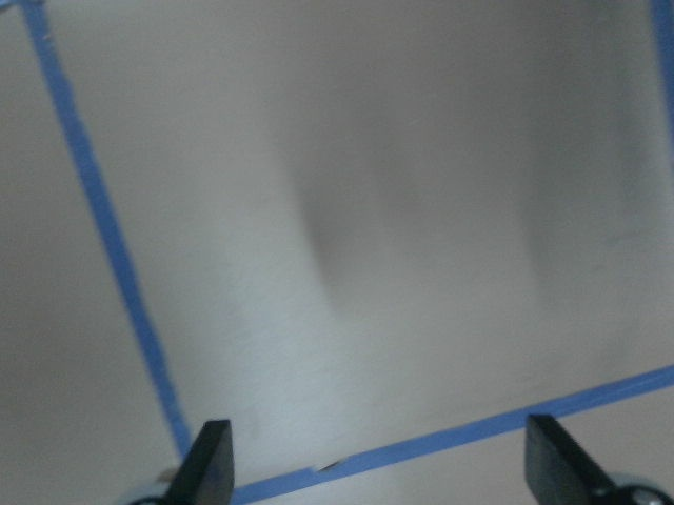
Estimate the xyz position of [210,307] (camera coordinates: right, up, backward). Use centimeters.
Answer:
(-5.6, -2.3, -21.4)

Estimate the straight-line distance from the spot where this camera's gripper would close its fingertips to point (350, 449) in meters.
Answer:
0.075

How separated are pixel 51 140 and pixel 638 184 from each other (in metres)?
0.243

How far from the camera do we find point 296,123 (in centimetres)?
19.8

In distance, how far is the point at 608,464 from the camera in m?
0.229

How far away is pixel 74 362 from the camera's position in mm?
219

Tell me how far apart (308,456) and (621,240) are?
169 millimetres

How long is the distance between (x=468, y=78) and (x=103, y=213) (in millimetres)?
160

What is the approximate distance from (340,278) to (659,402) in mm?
157

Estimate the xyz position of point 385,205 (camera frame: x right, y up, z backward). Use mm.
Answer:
(20, 20, -205)

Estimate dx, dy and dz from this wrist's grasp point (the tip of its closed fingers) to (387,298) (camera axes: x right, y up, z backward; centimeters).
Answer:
(0.9, 3.8, -5.3)

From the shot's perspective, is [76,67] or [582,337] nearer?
[76,67]

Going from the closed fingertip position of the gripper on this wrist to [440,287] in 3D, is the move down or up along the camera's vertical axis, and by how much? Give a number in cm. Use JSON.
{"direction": "up", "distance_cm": 4.3}

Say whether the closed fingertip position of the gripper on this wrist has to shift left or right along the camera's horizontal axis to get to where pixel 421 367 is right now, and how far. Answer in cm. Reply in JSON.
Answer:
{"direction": "right", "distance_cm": 2.5}

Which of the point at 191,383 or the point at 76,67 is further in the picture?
the point at 191,383

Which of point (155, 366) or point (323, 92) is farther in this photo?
point (155, 366)

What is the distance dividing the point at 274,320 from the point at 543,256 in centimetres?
12.0

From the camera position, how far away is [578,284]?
0.212m

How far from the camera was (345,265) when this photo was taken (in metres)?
0.210

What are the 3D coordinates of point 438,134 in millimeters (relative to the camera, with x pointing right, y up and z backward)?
(41, 49, -199)

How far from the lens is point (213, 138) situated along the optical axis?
0.654ft

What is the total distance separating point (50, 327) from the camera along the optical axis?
0.216 meters

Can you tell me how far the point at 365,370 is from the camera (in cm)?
22.0

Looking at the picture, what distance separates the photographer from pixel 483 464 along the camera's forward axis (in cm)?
22.9

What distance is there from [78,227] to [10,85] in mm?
62
